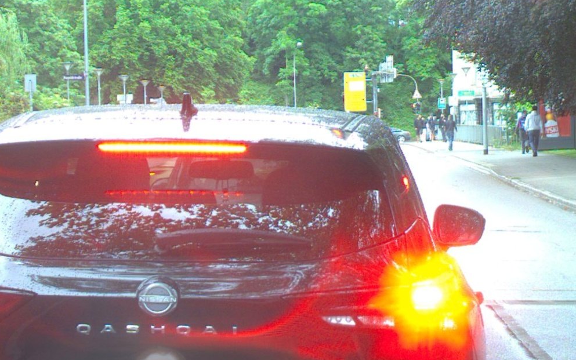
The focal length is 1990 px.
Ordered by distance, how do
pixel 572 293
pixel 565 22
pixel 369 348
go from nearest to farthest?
pixel 369 348 < pixel 572 293 < pixel 565 22

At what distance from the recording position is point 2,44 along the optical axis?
75165mm

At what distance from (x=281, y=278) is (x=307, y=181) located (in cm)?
33

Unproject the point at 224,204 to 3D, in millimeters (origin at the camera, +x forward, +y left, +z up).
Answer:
(5179, 166, -63)

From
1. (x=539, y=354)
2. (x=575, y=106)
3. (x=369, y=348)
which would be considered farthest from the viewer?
(x=575, y=106)

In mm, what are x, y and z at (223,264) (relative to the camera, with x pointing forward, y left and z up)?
(5196, 167, -218)

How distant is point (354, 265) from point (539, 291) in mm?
13980

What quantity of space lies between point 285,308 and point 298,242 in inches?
6.8

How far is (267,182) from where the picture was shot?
5124mm

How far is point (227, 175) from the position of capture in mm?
5245

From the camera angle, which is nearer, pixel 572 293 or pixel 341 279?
pixel 341 279

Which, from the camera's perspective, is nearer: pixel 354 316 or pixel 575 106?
pixel 354 316

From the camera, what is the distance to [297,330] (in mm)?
5176

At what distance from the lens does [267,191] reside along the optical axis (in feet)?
16.7

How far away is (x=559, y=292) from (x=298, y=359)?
13.9 m

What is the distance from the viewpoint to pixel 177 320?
16.7 feet

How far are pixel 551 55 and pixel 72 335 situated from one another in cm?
5851

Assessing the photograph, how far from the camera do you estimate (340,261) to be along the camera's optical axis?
5.14 m

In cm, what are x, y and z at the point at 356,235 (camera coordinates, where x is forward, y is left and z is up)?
(515, -18, -14)

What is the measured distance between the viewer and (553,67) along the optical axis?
57719mm

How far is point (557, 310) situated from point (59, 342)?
12282mm

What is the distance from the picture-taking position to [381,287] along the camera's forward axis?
16.6 ft

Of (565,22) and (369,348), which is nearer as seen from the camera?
(369,348)
